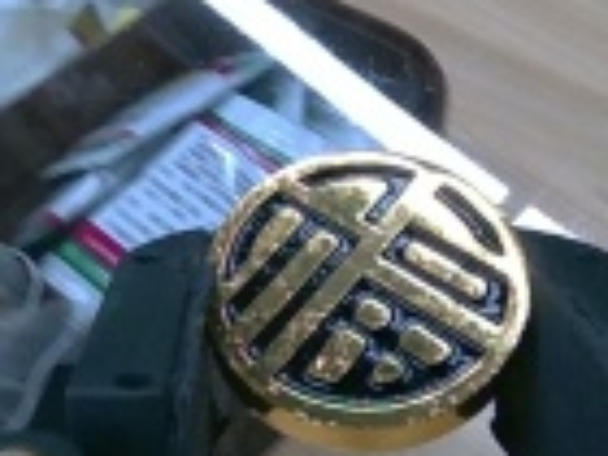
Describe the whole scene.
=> A round, shiny gold piece with dark recesses in its raised pattern sits between two dark gripper fingers. Behind it on the left are blurry items, including a white printed packet or paper with red and green stripes. A light brown, wood-like surface is visible at the upper right.
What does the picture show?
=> A close-up of a round gold knob-like object with a raised pattern between dark gripper fingers, with blurry clutter and a light brown surface behind it.
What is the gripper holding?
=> The gripper is holding a round gold object with a raised pattern between its dark fingers.
Report the point-to-point distance between the spot at pixel column 54, row 197 and the spot at pixel column 545, row 97. Report lengths in centimetres.
=> 18.5
Estimate the camera's range to the round gold knob at column 366, row 301. Report lengths in centimetres.
=> 9.4
